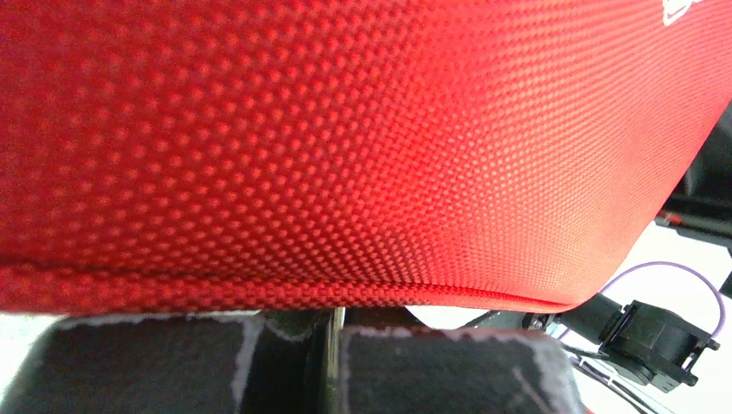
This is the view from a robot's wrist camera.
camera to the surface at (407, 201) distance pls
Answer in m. 0.072 metres.
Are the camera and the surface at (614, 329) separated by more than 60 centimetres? no
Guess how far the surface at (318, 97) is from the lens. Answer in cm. Close to 5.6 centimetres.
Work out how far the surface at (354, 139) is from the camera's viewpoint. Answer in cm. Roughly 6.1 centimetres from the viewpoint.
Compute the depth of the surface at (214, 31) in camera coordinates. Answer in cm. It's 4.8 centimetres away.
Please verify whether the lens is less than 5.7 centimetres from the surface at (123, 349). yes
